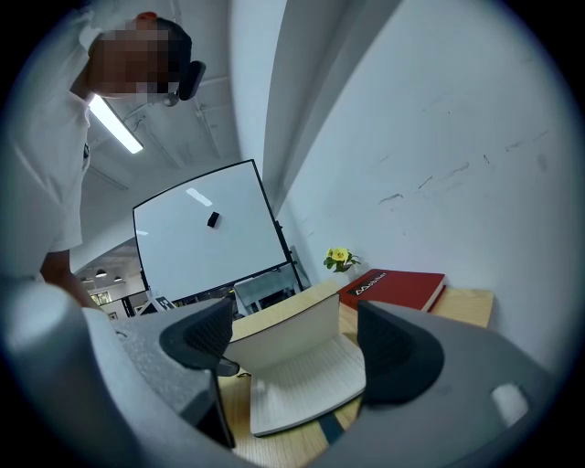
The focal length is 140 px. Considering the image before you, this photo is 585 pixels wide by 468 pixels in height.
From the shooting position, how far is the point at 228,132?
2.005 meters

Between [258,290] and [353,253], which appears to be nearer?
[353,253]

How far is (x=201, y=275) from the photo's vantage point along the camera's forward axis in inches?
34.84

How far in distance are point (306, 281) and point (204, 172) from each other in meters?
2.954

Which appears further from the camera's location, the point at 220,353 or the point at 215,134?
the point at 215,134

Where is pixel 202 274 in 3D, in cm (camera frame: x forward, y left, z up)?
(88.7, 66.3, -29.4)

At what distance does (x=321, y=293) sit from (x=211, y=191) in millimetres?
1050

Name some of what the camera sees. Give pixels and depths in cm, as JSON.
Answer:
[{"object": "whiteboard", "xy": [206, 239], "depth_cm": 92.4}]

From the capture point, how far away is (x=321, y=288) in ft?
1.889

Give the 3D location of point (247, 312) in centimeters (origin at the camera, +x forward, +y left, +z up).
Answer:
(114.6, 42.3, -71.6)

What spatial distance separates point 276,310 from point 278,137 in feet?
2.653

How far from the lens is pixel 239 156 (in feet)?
8.190

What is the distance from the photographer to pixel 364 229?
450 millimetres

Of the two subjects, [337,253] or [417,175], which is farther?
[337,253]

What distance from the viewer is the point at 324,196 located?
0.610m

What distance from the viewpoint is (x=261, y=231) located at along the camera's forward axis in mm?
1012

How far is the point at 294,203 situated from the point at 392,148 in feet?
2.590

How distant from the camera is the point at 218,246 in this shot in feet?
3.070
